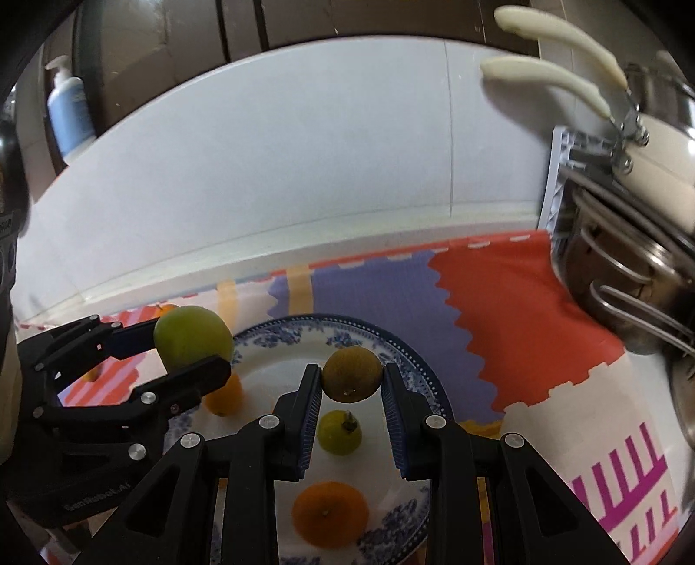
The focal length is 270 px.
[request] Estimate the camera's range to the spot at (569,212).
[reply] Depth: 0.219 meters.
[request] Find the depth of the spot at (276,449).
[reply] I'd estimate 0.068 meters.
[request] Ranking the spot at (512,152) and the spot at (505,205) by distance from the camera, which comes out farther?
[reply] The spot at (505,205) is deeper.
